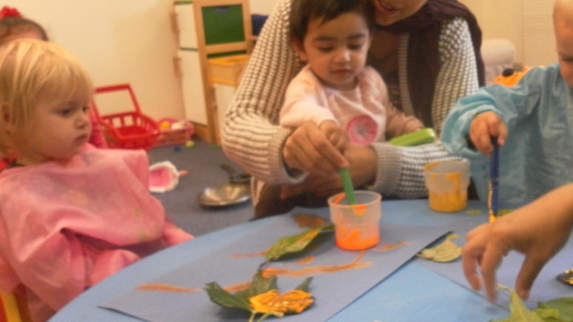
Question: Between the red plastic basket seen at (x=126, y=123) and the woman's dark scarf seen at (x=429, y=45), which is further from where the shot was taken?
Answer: The red plastic basket.

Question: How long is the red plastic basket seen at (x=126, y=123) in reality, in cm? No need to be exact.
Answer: About 30 cm.

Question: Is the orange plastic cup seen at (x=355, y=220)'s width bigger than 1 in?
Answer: Yes.

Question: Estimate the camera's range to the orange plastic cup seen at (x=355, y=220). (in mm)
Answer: About 1356 mm.

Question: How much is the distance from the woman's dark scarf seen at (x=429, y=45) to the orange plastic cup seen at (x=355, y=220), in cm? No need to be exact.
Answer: About 52 cm.

